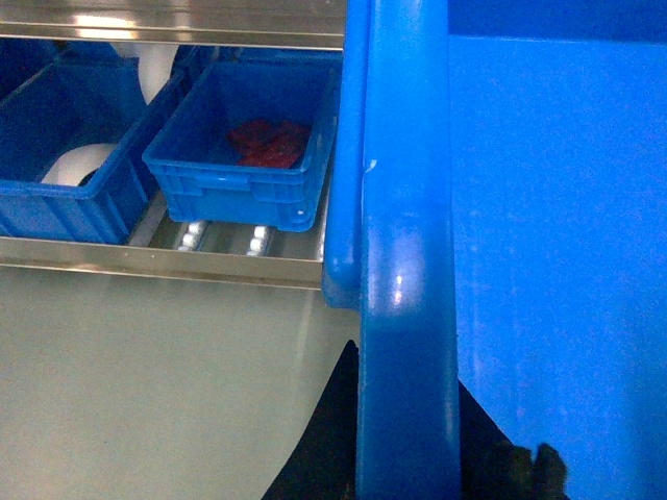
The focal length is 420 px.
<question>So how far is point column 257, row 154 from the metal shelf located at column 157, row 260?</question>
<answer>0.351 metres or so.</answer>
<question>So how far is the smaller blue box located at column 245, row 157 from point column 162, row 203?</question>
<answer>0.248 metres or so.</answer>
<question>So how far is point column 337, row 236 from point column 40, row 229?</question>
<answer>1.000 metres or so.</answer>
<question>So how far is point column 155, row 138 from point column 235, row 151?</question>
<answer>0.304 metres or so.</answer>
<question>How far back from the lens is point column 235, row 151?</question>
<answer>1.112 metres, roughly.</answer>
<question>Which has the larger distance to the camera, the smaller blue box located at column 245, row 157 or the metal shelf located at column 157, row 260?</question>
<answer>I'd go with the smaller blue box.</answer>
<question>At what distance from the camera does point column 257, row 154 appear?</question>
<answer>Roughly 1.045 metres.</answer>
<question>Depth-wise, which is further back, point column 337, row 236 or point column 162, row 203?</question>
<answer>It would be point column 162, row 203.</answer>
